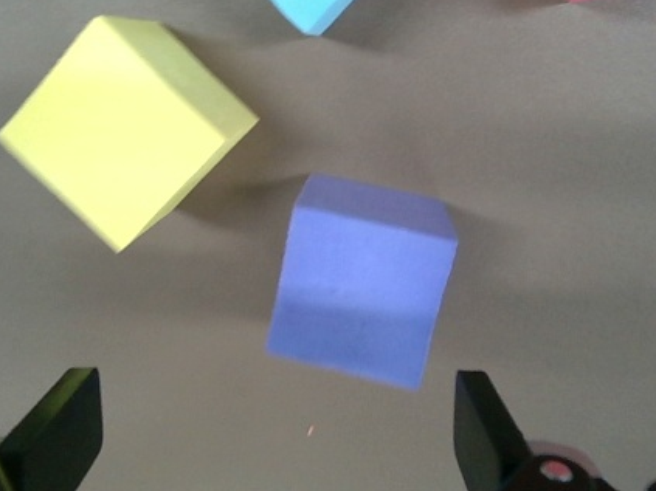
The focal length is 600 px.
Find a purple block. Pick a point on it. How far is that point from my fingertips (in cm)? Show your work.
Where the fingertips would meet: at (277, 403), depth ~ 16.4 cm
Purple block: at (363, 279), depth ~ 21.7 cm
Forward = object depth - fingertip depth = 21.7 - 16.4 = 5.3 cm
Right of the fingertips ~ 2.8 cm
Down from the fingertips ~ -2.5 cm
Straight-line distance = sqrt(forward**2 + right**2 + down**2) = sqrt(5.3**2 + 2.8**2 + (-2.5)**2) = 6.5 cm
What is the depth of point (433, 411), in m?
0.291
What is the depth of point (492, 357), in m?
0.282
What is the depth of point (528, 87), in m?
0.254
